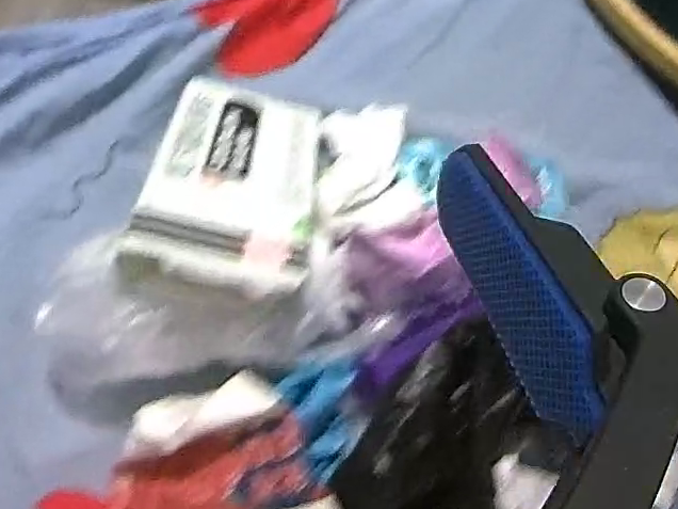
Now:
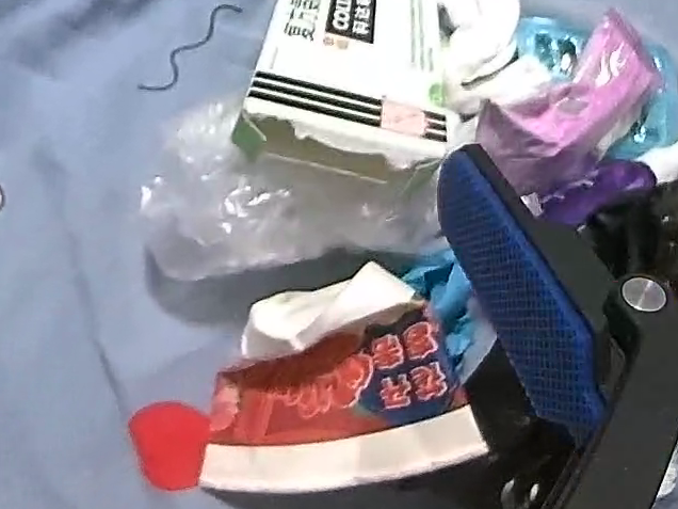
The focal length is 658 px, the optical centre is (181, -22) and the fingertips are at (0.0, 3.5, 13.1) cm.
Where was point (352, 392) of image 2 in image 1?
[226, 485]
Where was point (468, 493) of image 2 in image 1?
out of view
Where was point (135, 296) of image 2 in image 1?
[39, 397]
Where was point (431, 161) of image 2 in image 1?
[289, 289]
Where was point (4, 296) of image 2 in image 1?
out of view
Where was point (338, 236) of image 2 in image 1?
[211, 350]
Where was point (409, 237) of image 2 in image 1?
[281, 349]
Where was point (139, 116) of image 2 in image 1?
[43, 241]
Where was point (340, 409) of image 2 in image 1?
[217, 499]
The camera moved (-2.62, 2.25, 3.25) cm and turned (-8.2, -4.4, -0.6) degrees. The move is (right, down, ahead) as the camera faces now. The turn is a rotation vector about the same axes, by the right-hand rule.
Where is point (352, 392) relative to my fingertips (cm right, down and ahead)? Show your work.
Match in image 1: (226, 485)
Lens distortion: too large to triangulate
Depth by eye ≈ 18.1 cm
Right of the camera ≈ 5.6 cm
Down from the camera ≈ 13.7 cm
From the fingertips = (right, down, depth) - fingertips = (5.6, 13.7, 18.1) - (0.0, 3.5, 13.1) = (5.6, 10.2, 5.0) cm
Between the fingers? no
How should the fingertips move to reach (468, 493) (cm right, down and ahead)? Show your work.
Match in image 1: out of view, so can't triangulate
Depth by eye ≈ 17.2 cm
Right of the camera ≈ 10.7 cm
Down from the camera ≈ 19.3 cm
From the fingertips = (right, down, depth) - fingertips = (10.7, 19.3, 17.2) - (0.0, 3.5, 13.1) = (10.7, 15.8, 4.1) cm
Between the fingers? no
